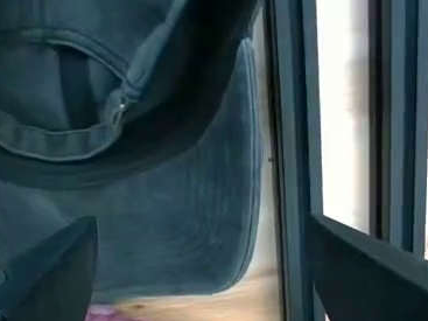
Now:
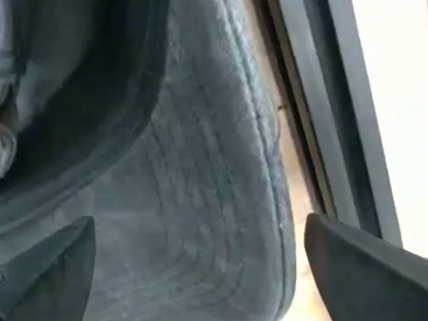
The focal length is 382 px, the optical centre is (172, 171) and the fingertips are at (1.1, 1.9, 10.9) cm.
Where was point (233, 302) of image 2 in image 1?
[212, 266]
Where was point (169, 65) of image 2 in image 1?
[218, 114]
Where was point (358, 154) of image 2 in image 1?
[306, 180]
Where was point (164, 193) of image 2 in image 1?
[191, 186]
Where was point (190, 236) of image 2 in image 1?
[198, 217]
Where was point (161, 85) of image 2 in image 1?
[208, 125]
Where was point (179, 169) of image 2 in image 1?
[204, 173]
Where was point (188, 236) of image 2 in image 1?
[197, 217]
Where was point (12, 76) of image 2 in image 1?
[136, 100]
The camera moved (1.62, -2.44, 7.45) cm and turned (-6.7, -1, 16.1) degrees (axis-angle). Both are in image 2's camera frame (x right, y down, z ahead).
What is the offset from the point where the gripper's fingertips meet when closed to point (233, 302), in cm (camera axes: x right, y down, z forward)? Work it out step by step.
Same point in image 1: (212, 266)
Lens distortion: small
With the camera's turn undone = (212, 266) rotated by (6.7, 1, -16.1) degrees = (236, 205)
Disparity in y = 205 − 302 = -97 px
Pixels from centre = 205 − 171 = 34 px
Depth = (focal length × move down − pixels from centre × move ahead) ÷ disparity = (382 × (-2.44) − 34 × 7.45) ÷ (-97) = (-932.08 − 253.3) ÷ (-97) = -1185.38 ÷ (-97) = 12.2 cm
Right of the camera = (x − centre x) × depth ÷ focal length = (233 − 172) × 12.2 ÷ 382 = 1.9 cm
Down from the camera = (y − centre y) × depth ÷ focal length = (302 − 171) × 12.2 ÷ 382 = 4.2 cm
From the fingertips = (right, down, depth) − fingertips = (1.9, 4.2, 12.2) − (1.1, 1.9, 10.9) = (0.8, 2.3, 1.3) cm
Would the fingertips close on that exact spot? no
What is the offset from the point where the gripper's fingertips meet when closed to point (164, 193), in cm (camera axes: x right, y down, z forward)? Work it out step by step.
Same point in image 1: (191, 186)
Lens distortion: small
With the camera's turn undone = (191, 186) rotated by (6.7, 1, -16.1) degrees = (195, 135)
Disparity in y = 135 − 193 = -58 px
Pixels from centre = 135 − 171 = -36 px
Depth = (focal length × move down − pixels from centre × move ahead) ÷ disparity = (382 × (-2.44) − (-36) × 7.45) ÷ (-58) = (-932.08 − (-268.2)) ÷ (-58) = -663.88 ÷ (-58) = 11.4 cm
Right of the camera = (x − centre x) × depth ÷ focal length = (164 − 172) × 11.4 ÷ 382 = -0.2 cm
Down from the camera = (y − centre y) × depth ÷ focal length = (193 − 171) × 11.4 ÷ 382 = 0.7 cm
From the fingertips = (right, down, depth) − fingertips = (-0.2, 0.7, 11.4) − (1.1, 1.9, 10.9) = (-1.3, -1.2, 0.5) cm
Would the fingertips close on that exact spot? maybe
